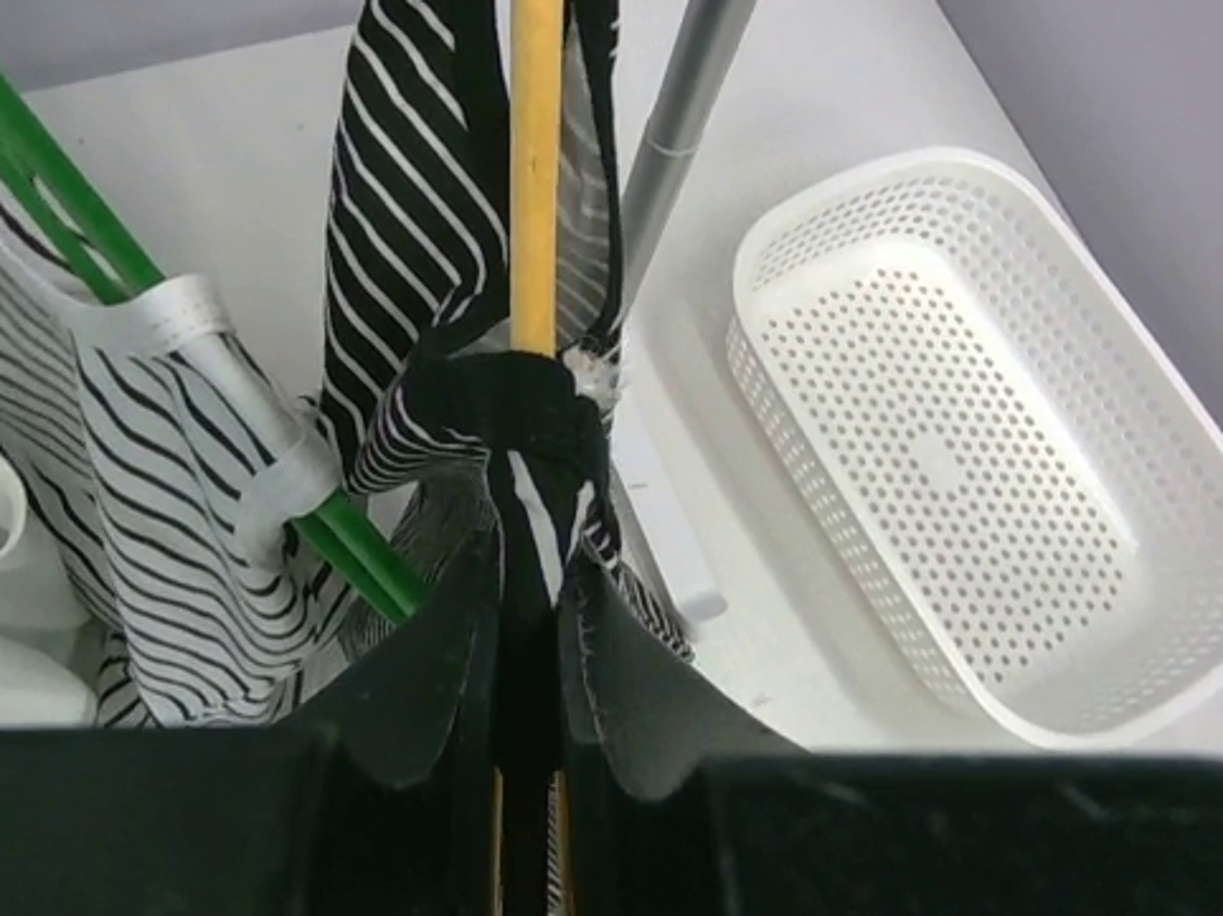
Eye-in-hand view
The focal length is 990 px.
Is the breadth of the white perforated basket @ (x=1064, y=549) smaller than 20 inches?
Yes.
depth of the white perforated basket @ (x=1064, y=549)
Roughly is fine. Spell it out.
Twenty-five inches.
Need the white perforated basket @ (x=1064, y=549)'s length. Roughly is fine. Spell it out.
Fourteen inches.
